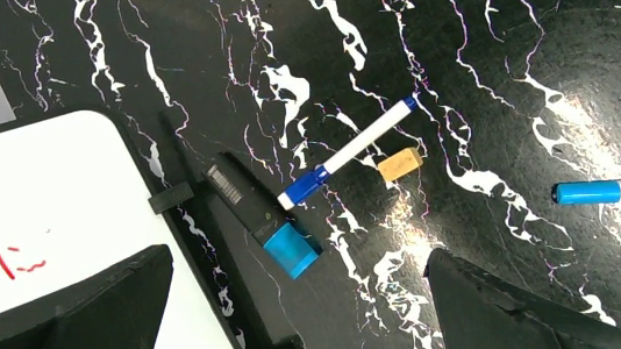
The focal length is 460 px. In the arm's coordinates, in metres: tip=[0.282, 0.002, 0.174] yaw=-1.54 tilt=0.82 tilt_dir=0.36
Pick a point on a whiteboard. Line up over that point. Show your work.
Whiteboard: pixel (41, 203)
Spot straight below the gripper: (383, 203)
Gap right in the image: about -0.205 m
Gap up in the image: about 0.000 m
Image right, in the arm's axes = (cos(yaw), sin(yaw)) = (cos(-1.54), sin(-1.54)) = (0.031, -1.000)
Image up, in the arm's axes = (-sin(yaw), cos(yaw)) = (1.000, 0.031)
Move = gap right * image right + gap up * image up = -0.205 * (0.031, -1.000) + 0.000 * (1.000, 0.031) = (-0.006, 0.205) m
New position = tip + move = (0.282, 0.002) + (-0.006, 0.205) = (0.276, 0.207) m
Distance to move = sqrt((-0.006)^2 + 0.205^2) = 0.205 m
Already lined up (within 0.02 m)? 0.205 >= 0.02, so no
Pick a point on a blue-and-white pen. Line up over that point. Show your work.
Blue-and-white pen: pixel (309, 182)
Spot straight below the gripper: (383, 203)
Gap right in the image: about -0.048 m
Gap up in the image: about 0.013 m
Image right, in the arm's axes = (cos(yaw), sin(yaw)) = (cos(-1.54), sin(-1.54)) = (0.031, -1.000)
Image up, in the arm's axes = (-sin(yaw), cos(yaw)) = (1.000, 0.031)
Move = gap right * image right + gap up * image up = -0.048 * (0.031, -1.000) + 0.013 * (1.000, 0.031) = (0.012, 0.048) m
New position = tip + move = (0.282, 0.002) + (0.012, 0.048) = (0.294, 0.050) m
Distance to move = sqrt(0.012^2 + 0.048^2) = 0.049 m
Already lined up (within 0.02 m)? 0.049 >= 0.02, so no
